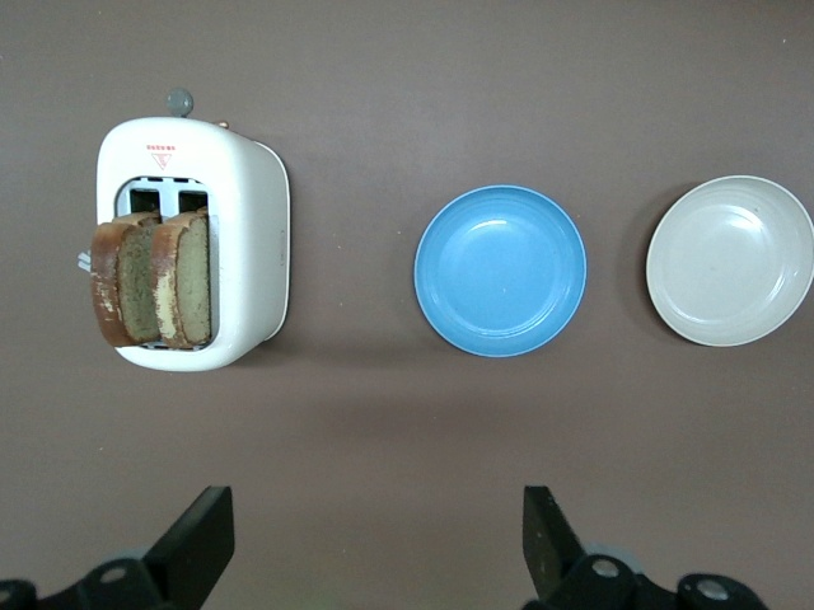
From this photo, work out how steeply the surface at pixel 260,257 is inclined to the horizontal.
89 deg.

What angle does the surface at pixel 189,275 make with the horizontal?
86 deg.

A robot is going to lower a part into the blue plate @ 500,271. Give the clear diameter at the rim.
7.3 inches.

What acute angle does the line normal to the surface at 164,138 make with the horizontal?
84 deg.

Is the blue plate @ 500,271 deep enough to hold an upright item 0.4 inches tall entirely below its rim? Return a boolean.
True

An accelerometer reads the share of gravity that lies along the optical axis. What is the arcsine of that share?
81 deg.

